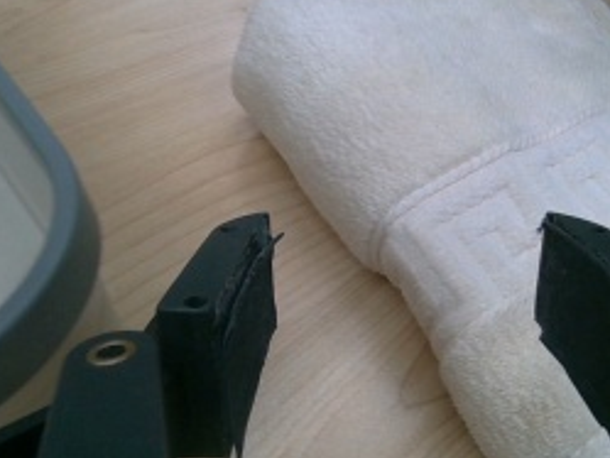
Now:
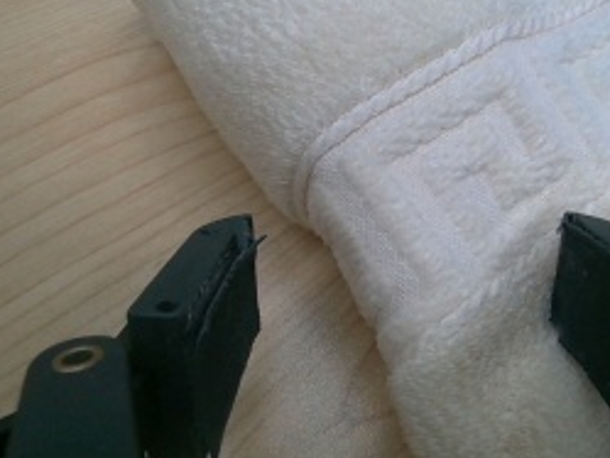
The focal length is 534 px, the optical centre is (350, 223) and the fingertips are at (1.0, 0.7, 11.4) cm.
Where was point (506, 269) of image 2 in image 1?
[514, 292]
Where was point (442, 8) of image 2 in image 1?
[468, 130]
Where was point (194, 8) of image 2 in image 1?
[304, 125]
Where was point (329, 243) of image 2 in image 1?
[396, 279]
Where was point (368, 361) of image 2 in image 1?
[417, 364]
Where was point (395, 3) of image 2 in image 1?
[438, 127]
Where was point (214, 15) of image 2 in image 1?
[318, 130]
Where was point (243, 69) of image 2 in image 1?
[339, 166]
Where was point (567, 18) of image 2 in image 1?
[550, 136]
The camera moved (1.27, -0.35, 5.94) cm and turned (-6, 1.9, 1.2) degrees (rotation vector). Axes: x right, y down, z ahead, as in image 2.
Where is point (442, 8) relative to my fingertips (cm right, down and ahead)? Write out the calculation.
Match in image 1: (468, 130)
Lens distortion: small
With the camera's turn undone = (468, 130) rotated by (6, -1.9, -1.2) degrees = (450, 70)
Shift in y = 70 - 8 = 62 px
Pixels from centre = 70 - 223 = -153 px
Depth = (focal length * move down - pixels from centre * move ahead) / shift = (534 * (-0.35) - (-153) * 5.94) / 62 = (-186.9 - (-908.82)) / 62 = 721.92 / 62 = 11.6 cm
Right of the camera = (x - centre x) * depth / focal length = (442 - 350) * 11.6 / 534 = 2.0 cm
Down from the camera = (y - centre y) * depth / focal length = (8 - 223) * 11.6 / 534 = -4.7 cm
From the fingertips = (right, down, depth) - fingertips = (2.0, -4.7, 11.6) - (1.0, 0.7, 11.4) = (1.0, -5.4, 0.2) cm
Would the fingertips close on that exact spot? no
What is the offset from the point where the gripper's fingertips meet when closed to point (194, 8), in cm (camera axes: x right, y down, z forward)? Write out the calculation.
Match in image 1: (304, 125)
Lens distortion: small
With the camera's turn undone = (304, 125) rotated by (6, -1.9, -1.2) degrees = (282, 67)
Shift in x = 282 - 194 = 88 px
Pixels from centre = 282 - 350 = -68 px
Depth = (focal length * move right - pixels from centre * move ahead) / shift = (534 * 1.27 - (-68) * 5.94) / 88 = (678.18 - (-403.92)) / 88 = 1082.1 / 88 = 12.3 cm
Right of the camera = (x - centre x) * depth / focal length = (194 - 350) * 12.3 / 534 = -3.6 cm
Down from the camera = (y - centre y) * depth / focal length = (8 - 223) * 12.3 / 534 = -5.0 cm
From the fingertips = (right, down, depth) - fingertips = (-3.6, -5.0, 12.3) - (1.0, 0.7, 11.4) = (-4.6, -5.7, 0.9) cm
Would the fingertips close on that exact spot? no
